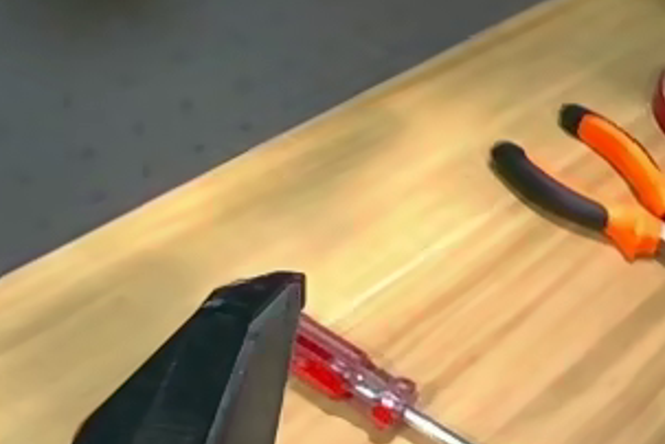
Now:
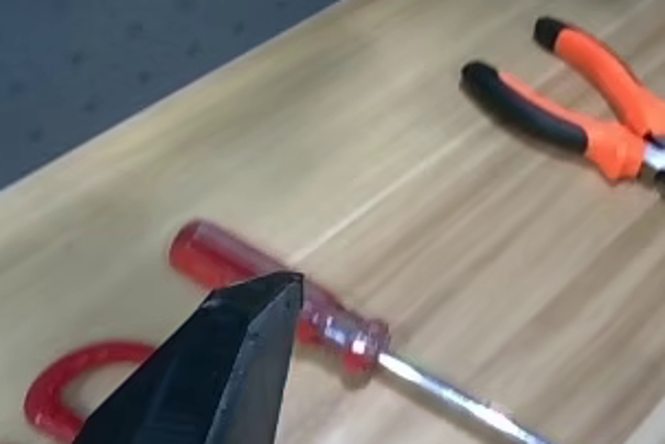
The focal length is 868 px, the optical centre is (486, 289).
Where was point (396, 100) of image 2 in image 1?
[428, 176]
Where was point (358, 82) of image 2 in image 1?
[394, 159]
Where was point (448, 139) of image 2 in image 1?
[476, 214]
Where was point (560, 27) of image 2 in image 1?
[584, 113]
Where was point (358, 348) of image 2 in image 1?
[386, 404]
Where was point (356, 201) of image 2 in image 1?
[388, 268]
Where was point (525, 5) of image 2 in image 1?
[551, 93]
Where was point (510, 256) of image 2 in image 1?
[532, 324]
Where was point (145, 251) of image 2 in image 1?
[189, 308]
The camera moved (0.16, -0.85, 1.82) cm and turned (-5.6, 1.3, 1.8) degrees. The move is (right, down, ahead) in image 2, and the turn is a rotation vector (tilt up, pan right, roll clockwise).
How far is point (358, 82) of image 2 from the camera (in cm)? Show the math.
Same point in image 1: (394, 159)
Lens distortion: small
Corrected for the turn = (394, 159) rotated by (5.6, -1.3, -1.8) degrees = (367, 74)
Parallax in x = 367 - 358 = 9 px, too small to triangulate
Depth ≈ 40.2 cm
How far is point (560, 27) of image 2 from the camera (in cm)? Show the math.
Same point in image 1: (584, 113)
Lens distortion: small
Corrected for the turn = (584, 113) rotated by (5.6, -1.3, -1.8) degrees = (559, 20)
Parallax in y = 20 - 27 = -7 px, too small to triangulate
Depth ≈ 41.6 cm
